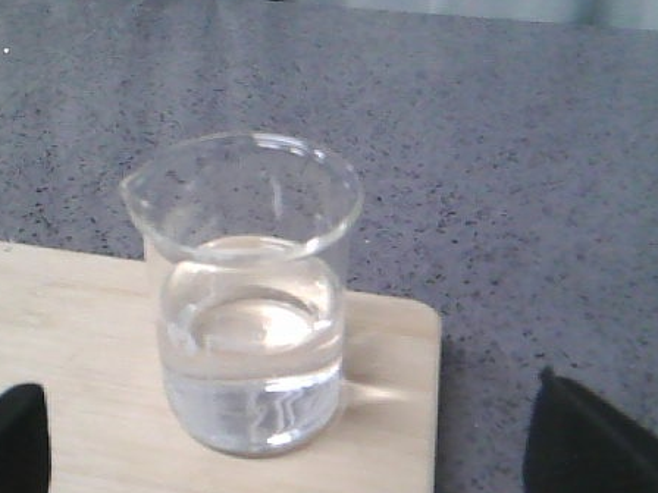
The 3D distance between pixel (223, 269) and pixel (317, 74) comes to 28.2 centimetres.
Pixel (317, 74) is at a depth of 40.0 centimetres.
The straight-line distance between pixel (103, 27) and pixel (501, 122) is 25.8 centimetres.
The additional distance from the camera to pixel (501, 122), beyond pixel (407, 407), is 17.7 centimetres.
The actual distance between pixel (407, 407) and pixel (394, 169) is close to 15.5 centimetres.
